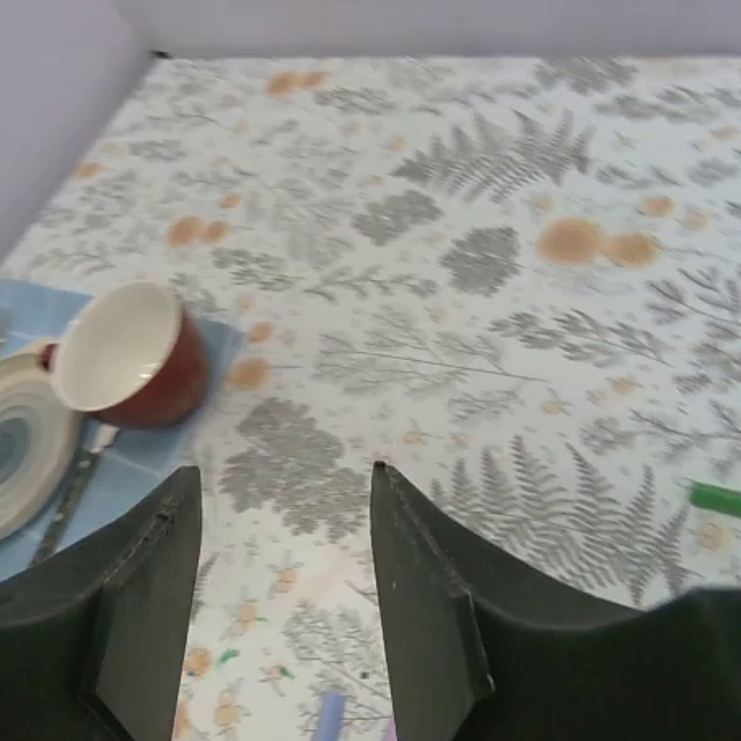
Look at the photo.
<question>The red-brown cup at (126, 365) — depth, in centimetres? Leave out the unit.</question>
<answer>51.5</answer>
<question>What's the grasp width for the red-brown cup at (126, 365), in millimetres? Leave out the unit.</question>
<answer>111</answer>
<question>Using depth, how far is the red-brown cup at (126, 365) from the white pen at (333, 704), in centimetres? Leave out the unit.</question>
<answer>29.7</answer>
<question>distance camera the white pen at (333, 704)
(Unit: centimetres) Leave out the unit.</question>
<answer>36.0</answer>
